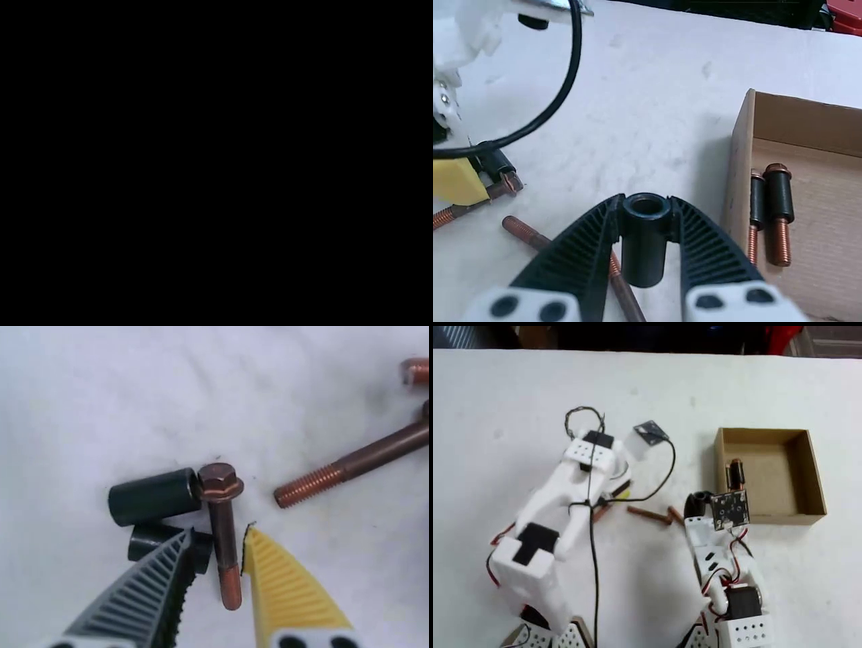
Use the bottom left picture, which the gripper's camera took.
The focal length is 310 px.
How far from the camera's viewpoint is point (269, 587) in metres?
0.097

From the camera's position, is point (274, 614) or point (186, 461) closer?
point (274, 614)

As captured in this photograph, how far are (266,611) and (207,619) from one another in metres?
0.091

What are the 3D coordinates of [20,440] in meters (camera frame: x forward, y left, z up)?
(0.138, 0.085, 0.020)

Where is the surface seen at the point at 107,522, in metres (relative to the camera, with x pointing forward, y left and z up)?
(0.151, 0.051, -0.017)

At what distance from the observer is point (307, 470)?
135 mm

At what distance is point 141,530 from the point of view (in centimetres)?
14.0

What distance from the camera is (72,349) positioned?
123mm

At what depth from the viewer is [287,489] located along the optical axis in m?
0.133

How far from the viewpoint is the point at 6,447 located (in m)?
0.140

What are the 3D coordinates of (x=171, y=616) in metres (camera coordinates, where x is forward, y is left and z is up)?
(0.094, 0.013, -0.039)

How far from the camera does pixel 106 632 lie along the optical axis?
0.080m

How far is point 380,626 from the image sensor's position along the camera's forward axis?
16.4 cm

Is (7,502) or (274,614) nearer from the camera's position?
(274,614)

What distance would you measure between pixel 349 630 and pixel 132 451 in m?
0.105

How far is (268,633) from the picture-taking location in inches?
3.19

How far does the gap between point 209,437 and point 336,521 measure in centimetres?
7.0

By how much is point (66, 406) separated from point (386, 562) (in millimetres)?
160

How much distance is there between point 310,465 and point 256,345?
0.053 meters

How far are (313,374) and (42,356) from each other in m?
0.106
